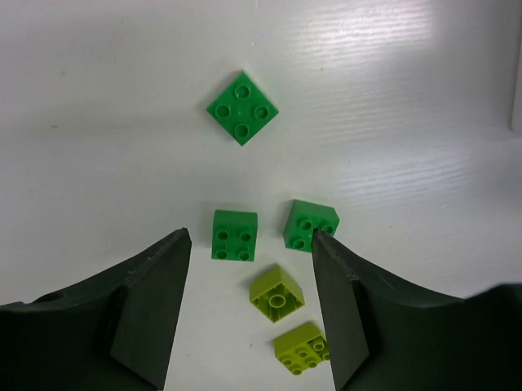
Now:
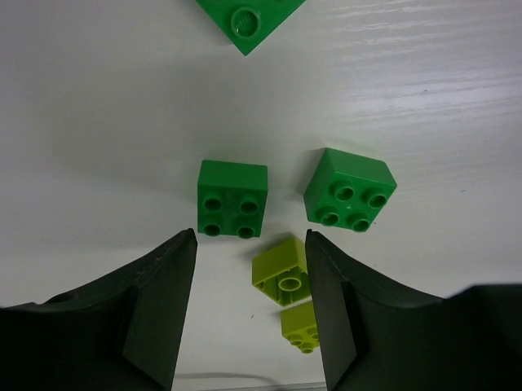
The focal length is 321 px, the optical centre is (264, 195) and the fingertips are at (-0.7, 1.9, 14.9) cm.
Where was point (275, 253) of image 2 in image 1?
[265, 278]
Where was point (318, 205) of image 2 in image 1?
[290, 235]
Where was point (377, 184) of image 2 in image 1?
[327, 219]
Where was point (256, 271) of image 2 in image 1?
[252, 292]
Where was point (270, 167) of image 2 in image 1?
[259, 214]
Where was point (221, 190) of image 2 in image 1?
[228, 226]
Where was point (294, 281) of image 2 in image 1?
[280, 298]
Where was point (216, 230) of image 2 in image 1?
[224, 255]
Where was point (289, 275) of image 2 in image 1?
[276, 293]
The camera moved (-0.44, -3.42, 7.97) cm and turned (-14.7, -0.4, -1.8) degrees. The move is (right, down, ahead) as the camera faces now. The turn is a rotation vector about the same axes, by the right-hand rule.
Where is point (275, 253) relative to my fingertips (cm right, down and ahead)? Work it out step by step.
In image 1: (265, 278)
Lens distortion: small
Corrected for the turn = (265, 278) rotated by (14.7, 0.4, 1.8) degrees = (266, 194)
Disparity in y = 194 - 253 = -59 px
Pixels from centre = 194 - 195 = -1 px
Depth = (focal length * move down - pixels from centre * move ahead) / disparity = (321 * (-3.42) - (-1) * 7.97) / (-59) = (-1097.82 - (-7.97)) / (-59) = -1089.85 / (-59) = 18.5 cm
Right of the camera = (x - centre x) * depth / focal length = (275 - 264) * 18.5 / 321 = 0.6 cm
Down from the camera = (y - centre y) * depth / focal length = (253 - 195) * 18.5 / 321 = 3.3 cm
From the fingertips = (right, down, depth) - fingertips = (0.6, 3.3, 18.5) - (-0.7, 1.9, 14.9) = (1.3, 1.4, 3.6) cm
If I closed now, would that point be between the fingertips? no
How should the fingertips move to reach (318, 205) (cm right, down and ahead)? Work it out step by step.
In image 1: (290, 235)
Lens distortion: small
Corrected for the turn = (290, 235) rotated by (14.7, 0.4, 1.8) degrees = (292, 153)
Disparity in y = 153 - 205 = -52 px
Pixels from centre = 153 - 195 = -42 px
Depth = (focal length * move down - pixels from centre * move ahead) / disparity = (321 * (-3.42) - (-42) * 7.97) / (-52) = (-1097.82 - (-334.74)) / (-52) = -763.08 / (-52) = 14.7 cm
Right of the camera = (x - centre x) * depth / focal length = (318 - 264) * 14.7 / 321 = 2.5 cm
Down from the camera = (y - centre y) * depth / focal length = (205 - 195) * 14.7 / 321 = 0.5 cm
From the fingertips = (right, down, depth) - fingertips = (2.5, 0.5, 14.7) - (-0.7, 1.9, 14.9) = (3.2, -1.4, -0.2) cm
If I closed now, would that point be between the fingertips? maybe
